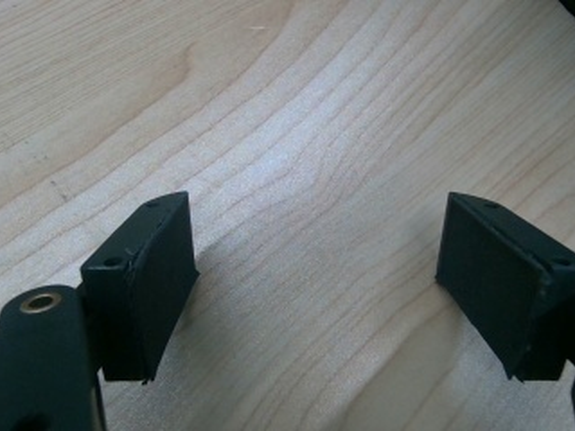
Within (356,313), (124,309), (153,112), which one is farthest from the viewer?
(153,112)

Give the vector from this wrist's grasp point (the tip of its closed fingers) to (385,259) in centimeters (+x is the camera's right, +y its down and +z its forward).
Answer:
(1.8, 0.6, -0.1)

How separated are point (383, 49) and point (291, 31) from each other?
0.04 m

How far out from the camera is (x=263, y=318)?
10.4 cm

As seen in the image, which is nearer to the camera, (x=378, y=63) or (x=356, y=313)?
(x=356, y=313)

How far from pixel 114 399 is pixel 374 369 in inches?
2.43

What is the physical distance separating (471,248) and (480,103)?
7.5cm

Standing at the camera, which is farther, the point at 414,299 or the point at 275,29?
the point at 275,29

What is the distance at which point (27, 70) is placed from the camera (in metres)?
0.14

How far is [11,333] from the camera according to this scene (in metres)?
0.06

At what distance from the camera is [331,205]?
118 mm

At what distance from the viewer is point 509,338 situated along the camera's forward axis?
0.247 feet

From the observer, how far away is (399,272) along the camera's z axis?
0.11 meters

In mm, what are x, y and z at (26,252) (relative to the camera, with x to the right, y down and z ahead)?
(-74, 11, 110)

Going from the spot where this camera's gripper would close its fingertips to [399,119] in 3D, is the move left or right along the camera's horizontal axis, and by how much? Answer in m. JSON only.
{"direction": "right", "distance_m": 0.028}

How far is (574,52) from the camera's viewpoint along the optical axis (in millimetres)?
149

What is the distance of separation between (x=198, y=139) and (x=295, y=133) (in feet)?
0.11

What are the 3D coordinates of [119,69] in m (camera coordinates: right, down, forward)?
(-0.062, -0.054, 0.143)

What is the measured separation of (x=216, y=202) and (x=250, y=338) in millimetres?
42

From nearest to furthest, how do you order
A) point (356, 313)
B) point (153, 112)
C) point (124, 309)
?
point (124, 309), point (356, 313), point (153, 112)

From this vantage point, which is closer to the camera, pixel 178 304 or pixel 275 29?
pixel 178 304

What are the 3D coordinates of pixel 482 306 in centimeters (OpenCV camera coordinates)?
(4.2, 1.9, 8.3)

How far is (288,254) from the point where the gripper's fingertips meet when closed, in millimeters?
11

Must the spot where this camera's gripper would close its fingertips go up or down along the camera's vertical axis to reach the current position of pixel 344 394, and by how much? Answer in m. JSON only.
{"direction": "down", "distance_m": 0.038}

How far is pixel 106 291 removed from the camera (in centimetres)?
6.6

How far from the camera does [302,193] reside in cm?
12.0

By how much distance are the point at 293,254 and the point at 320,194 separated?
21mm
